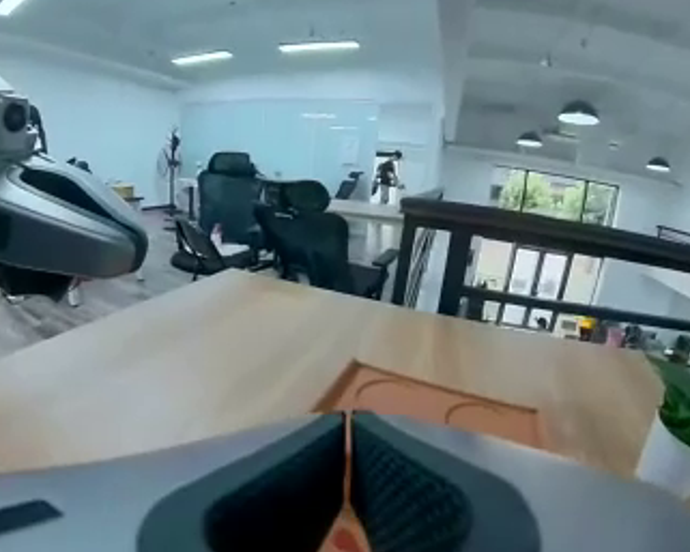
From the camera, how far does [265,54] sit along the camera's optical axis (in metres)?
5.030

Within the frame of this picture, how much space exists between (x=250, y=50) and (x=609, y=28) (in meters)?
5.710

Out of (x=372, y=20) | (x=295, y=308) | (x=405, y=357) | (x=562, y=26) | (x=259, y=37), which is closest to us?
(x=405, y=357)

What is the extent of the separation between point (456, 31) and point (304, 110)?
12.459 feet

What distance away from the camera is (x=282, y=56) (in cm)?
499.1

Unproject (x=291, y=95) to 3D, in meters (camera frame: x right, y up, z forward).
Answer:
(-0.960, 3.191, 5.203)

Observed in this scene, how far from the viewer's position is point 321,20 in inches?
165.97

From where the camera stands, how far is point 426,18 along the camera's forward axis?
12.697 ft

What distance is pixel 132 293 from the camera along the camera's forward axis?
8.444 ft

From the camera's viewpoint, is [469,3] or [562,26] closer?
[469,3]

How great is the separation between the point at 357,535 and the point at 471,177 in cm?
641.3

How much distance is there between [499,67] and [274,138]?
407.5 centimetres

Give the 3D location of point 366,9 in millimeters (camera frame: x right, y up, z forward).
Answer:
(313, 3872, 3851)

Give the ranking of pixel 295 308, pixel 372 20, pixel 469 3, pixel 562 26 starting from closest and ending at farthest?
pixel 295 308, pixel 469 3, pixel 562 26, pixel 372 20

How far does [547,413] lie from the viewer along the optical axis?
1.484ft

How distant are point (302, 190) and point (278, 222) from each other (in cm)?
25.9

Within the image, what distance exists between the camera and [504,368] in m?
0.580

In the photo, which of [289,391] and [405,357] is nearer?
[289,391]

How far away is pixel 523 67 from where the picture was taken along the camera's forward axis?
4.300 m

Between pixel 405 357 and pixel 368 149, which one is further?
pixel 368 149

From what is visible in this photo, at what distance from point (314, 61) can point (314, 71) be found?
0.620 feet

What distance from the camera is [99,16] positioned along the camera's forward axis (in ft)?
11.898

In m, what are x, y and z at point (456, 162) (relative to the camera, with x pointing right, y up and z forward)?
(2.149, 2.166, 5.792)
